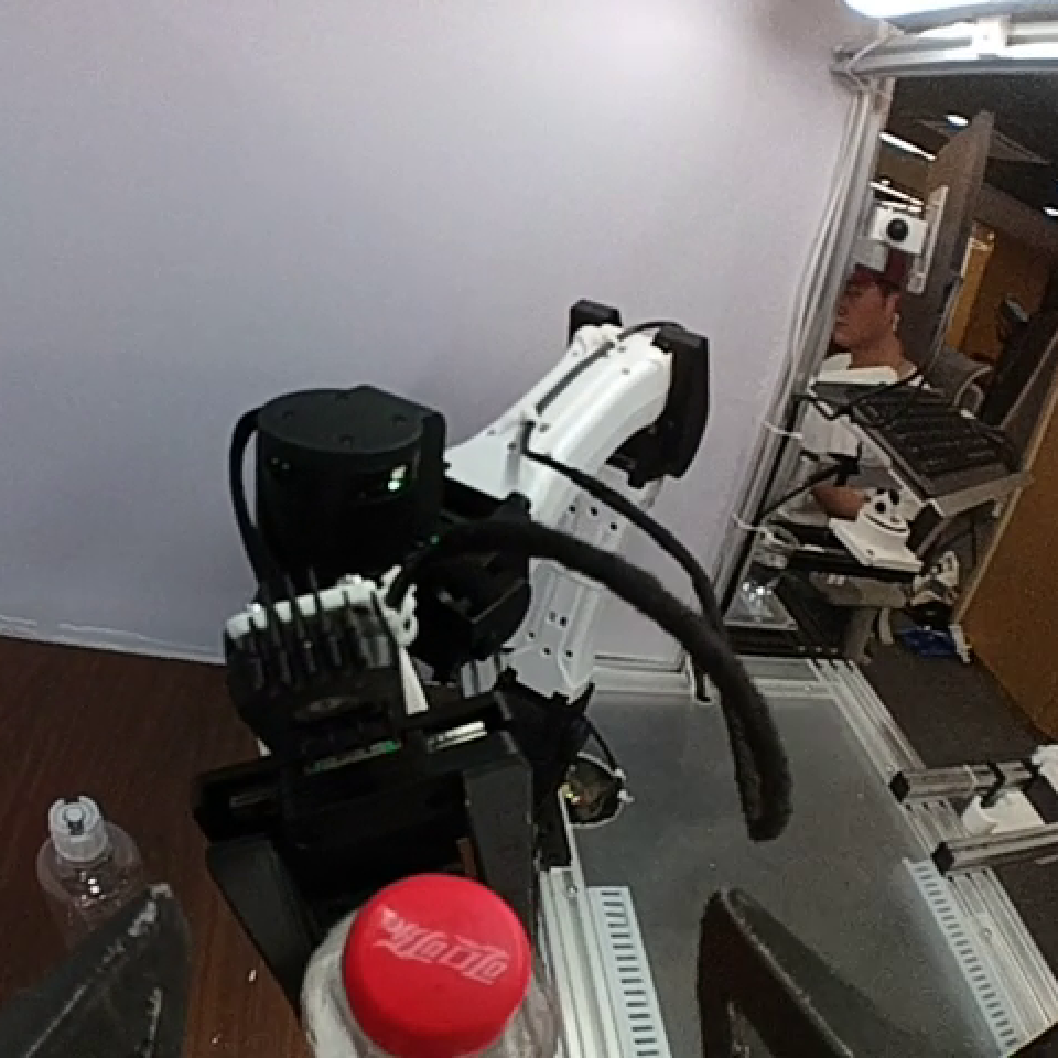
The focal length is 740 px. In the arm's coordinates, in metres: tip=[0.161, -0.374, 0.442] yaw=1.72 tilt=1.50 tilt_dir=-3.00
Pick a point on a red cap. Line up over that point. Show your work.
Red cap: pixel (437, 962)
Spot straight below the gripper: (433, 978)
Error right in the image ≈ 0.000 m
Error up in the image ≈ 0.003 m
Image right, in the arm's axes = (cos(yaw), sin(yaw)) = (cos(1.72), sin(1.72)) = (-0.149, 0.989)
Image up, in the arm's axes = (-sin(yaw), cos(yaw)) = (-0.989, -0.149)
Move = error right * image right + error up * image up = 0.000 * (-0.149, 0.989) + 0.003 * (-0.989, -0.149) = (-0.003, 0.000) m
Goal = tip + move = (0.161, -0.374) + (-0.003, 0.000) = (0.158, -0.374) m
Length of the move = sqrt((-0.003)^2 + 0.000^2) = 0.003 m
Already lined up (within 0.02 m)? 0.003 < 0.02, so yes
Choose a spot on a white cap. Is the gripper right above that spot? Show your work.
White cap: pixel (76, 827)
Spot straight below the gripper: (433, 978)
Error right in the image ≈ -0.181 m
Error up in the image ≈ 0.190 m
Image right, in the arm's axes = (cos(yaw), sin(yaw)) = (cos(1.72), sin(1.72)) = (-0.149, 0.989)
Image up, in the arm's axes = (-sin(yaw), cos(yaw)) = (-0.989, -0.149)
Move = error right * image right + error up * image up = -0.181 * (-0.149, 0.989) + 0.190 * (-0.989, -0.149) = (-0.161, -0.207) m
Goal = tip + move = (0.161, -0.374) + (-0.161, -0.207) = (0.000, -0.581) m
Length of the move = sqrt((-0.161)^2 + (-0.207)^2) = 0.262 m
Lined up (within 0.02 m)? 0.262 >= 0.02, so no
